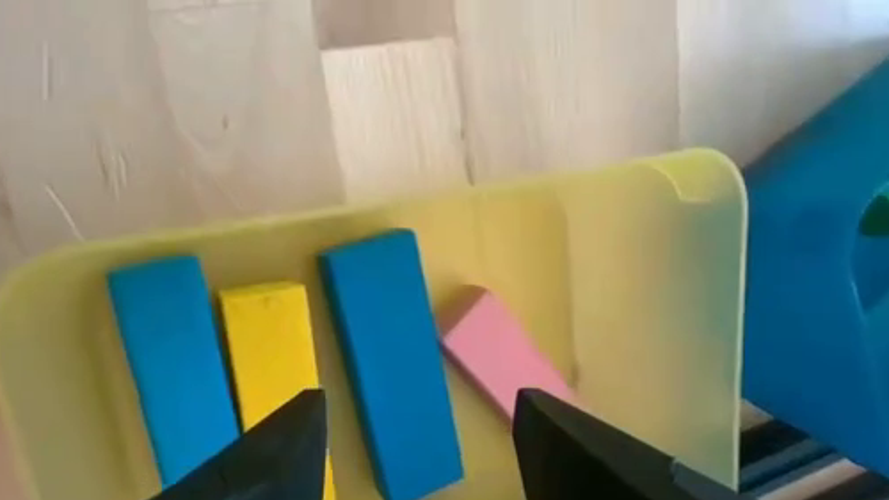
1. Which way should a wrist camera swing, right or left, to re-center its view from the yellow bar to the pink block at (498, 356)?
right
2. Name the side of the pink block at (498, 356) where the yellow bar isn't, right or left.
right
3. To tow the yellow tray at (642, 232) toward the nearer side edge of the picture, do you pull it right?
yes
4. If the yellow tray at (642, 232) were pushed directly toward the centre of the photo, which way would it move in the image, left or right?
left
